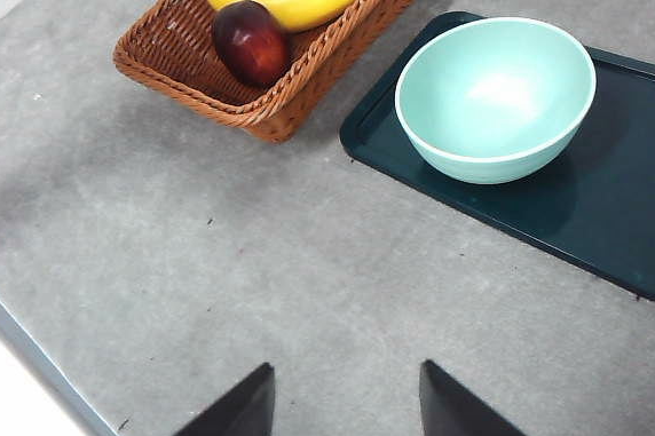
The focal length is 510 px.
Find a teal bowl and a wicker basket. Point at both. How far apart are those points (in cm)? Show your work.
Teal bowl: pixel (496, 96), depth ≈ 37.3 cm
Wicker basket: pixel (186, 69), depth ≈ 48.0 cm
Difference in the image plane ≈ 26.2 cm
Depth difference = 48.0 - 37.3 = 10.7 cm
Straight-line distance = √(difference in the image plane² + depth difference²) = √(26.2² + 10.7²) = 28.3 cm
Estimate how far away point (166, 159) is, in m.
0.454
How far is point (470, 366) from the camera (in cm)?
30.4
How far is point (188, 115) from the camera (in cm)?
47.5
